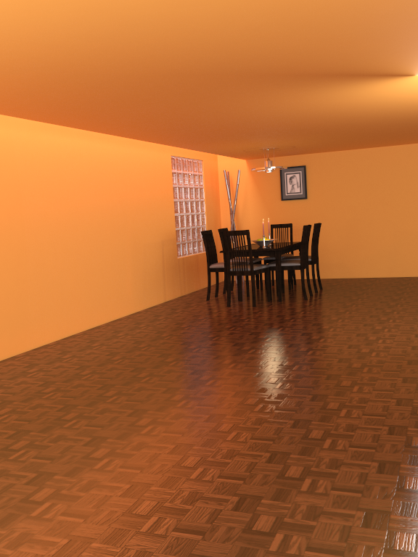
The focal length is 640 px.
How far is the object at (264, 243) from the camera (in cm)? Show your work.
Endpoints: (251, 242), (274, 241)
Physical size ≈ 26.9 cm
Size in the image = √((274 - 251)² + (242 - 241)²) = 23 px
Distance = focal length · physical size / size in the image = 640 · 26.9 / 23 = 748.5 cm
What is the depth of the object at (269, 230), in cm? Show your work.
Endpoints: (268, 218), (270, 239)
Physical size ≈ 25.9 cm
Size in the image = √((270 - 268)² + (239 - 218)²) = 21 px
Distance = focal length · physical size / size in the image = 640 · 25.9 / 21 = 789.3 cm
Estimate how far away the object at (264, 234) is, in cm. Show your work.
Endpoints: (263, 219), (264, 246)
Physical size ≈ 30.9 cm
Size in the image = √((264 - 263)² + (246 - 219)²) = 27 px
Distance = focal length · physical size / size in the image = 640 · 30.9 / 27 = 732.4 cm
